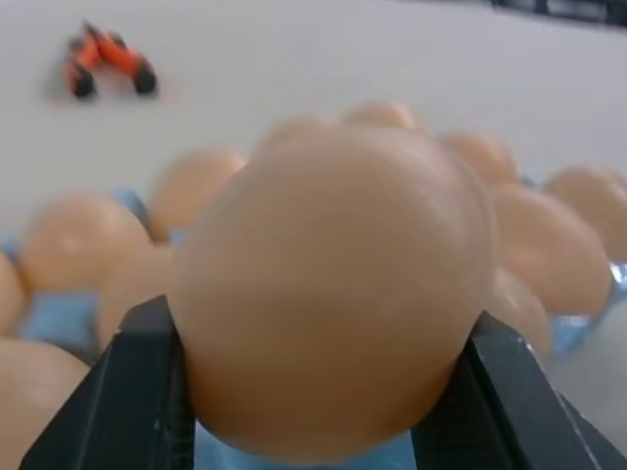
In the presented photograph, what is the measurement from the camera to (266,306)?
3.00 inches

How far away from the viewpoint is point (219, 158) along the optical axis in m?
0.229

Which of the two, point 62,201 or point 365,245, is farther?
point 62,201

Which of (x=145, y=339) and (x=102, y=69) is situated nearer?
(x=145, y=339)

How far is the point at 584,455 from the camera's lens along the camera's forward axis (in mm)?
67

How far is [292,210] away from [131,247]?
0.378 feet

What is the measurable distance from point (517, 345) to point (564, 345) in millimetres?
119

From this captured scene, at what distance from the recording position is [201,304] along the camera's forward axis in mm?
79

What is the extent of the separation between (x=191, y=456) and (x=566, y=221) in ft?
0.507

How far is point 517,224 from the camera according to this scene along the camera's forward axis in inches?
7.91

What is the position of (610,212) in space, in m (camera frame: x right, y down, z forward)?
(0.093, -0.007, 0.227)

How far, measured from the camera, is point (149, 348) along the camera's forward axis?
0.075 metres

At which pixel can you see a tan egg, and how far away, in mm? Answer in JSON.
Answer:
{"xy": [332, 292], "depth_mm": 75}

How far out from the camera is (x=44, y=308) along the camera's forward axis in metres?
0.169

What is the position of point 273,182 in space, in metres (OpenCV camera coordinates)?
(-0.005, -0.006, 0.081)

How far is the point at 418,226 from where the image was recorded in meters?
0.078
